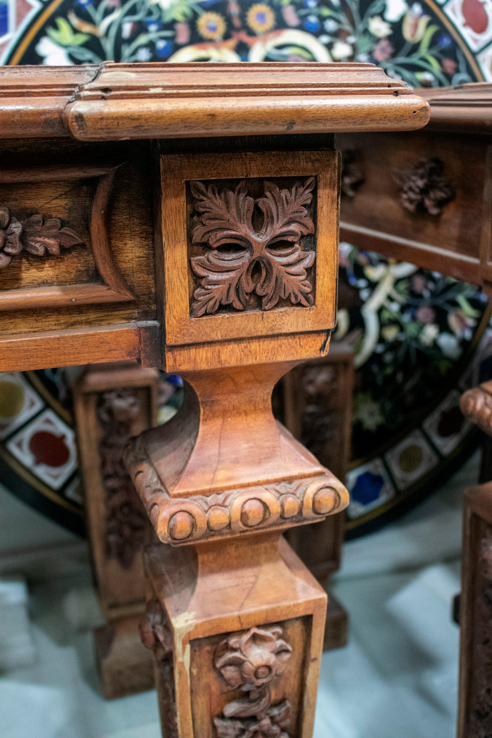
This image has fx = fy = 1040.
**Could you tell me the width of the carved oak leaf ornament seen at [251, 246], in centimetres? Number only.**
7.7

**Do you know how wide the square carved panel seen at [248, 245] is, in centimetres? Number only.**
10.2

